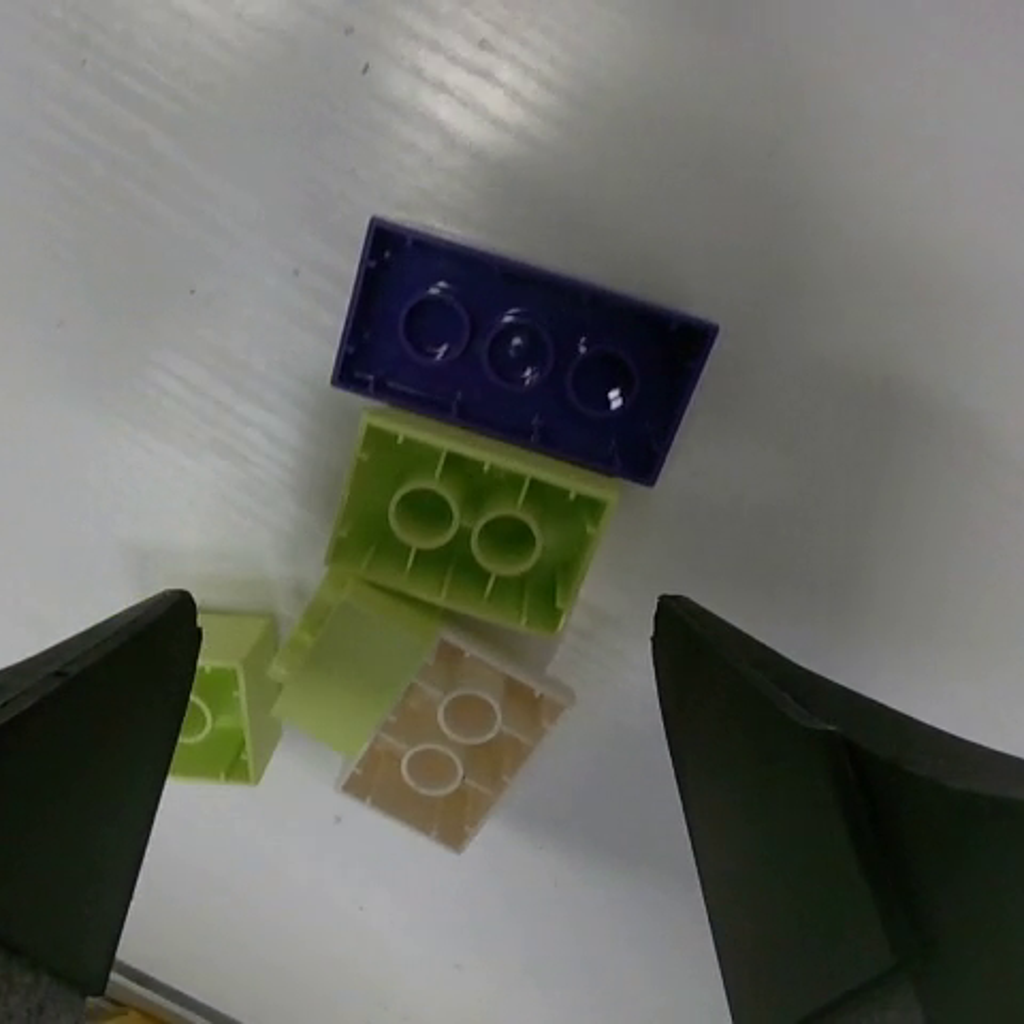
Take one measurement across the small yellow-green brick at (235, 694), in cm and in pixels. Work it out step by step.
Actual size ≈ 3.6 cm
Opposite edges: (219, 781), (251, 613)
Apparent size = √((251 - 219)² + (781 - 613)²) = 171 px
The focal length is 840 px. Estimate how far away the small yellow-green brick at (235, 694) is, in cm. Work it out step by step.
Distance = focal length × actual size / apparent size = 840 × 3.6 / 171 = 17.7 cm
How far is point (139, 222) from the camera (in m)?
0.161
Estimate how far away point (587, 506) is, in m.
0.152
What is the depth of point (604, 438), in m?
0.155
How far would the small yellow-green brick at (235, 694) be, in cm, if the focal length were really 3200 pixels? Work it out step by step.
Distance = focal length × actual size / apparent size = 3200 × 3.6 / 171 = 67.4 cm
